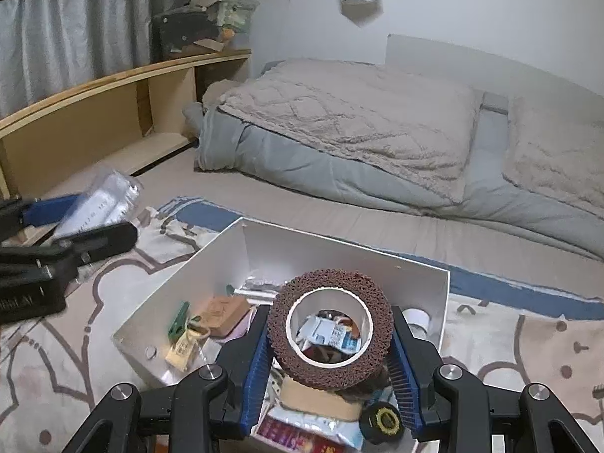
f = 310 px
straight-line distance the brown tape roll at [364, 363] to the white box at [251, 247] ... 40.0 centimetres
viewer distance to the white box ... 47.0 centimetres
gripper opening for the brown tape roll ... 4.2 centimetres
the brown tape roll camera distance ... 9.3 centimetres
